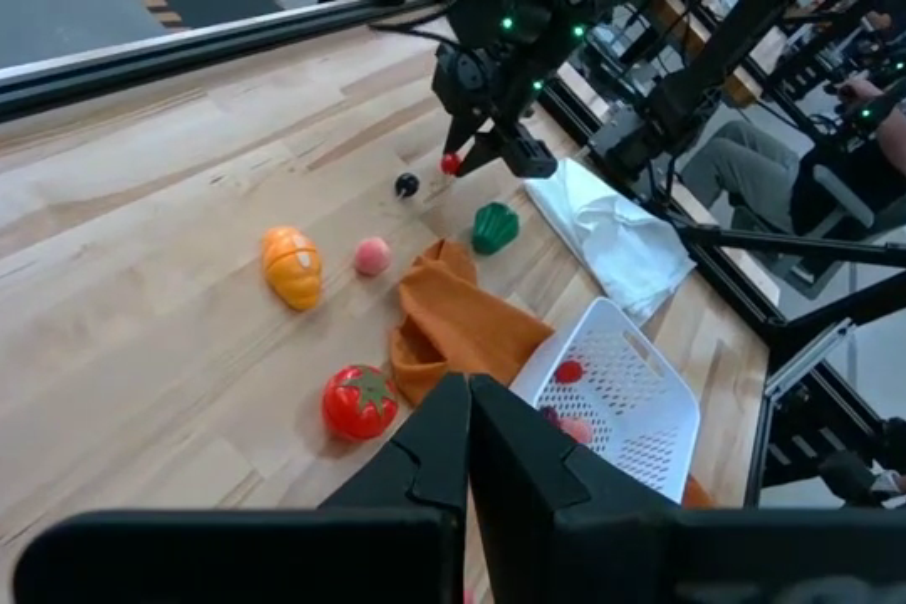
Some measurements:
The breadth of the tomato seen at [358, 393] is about 2.0 in.
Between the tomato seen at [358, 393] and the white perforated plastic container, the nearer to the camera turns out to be the tomato.
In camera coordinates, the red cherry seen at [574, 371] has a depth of 21.2 in.
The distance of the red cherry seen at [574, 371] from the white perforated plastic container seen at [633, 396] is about 2.5 in.
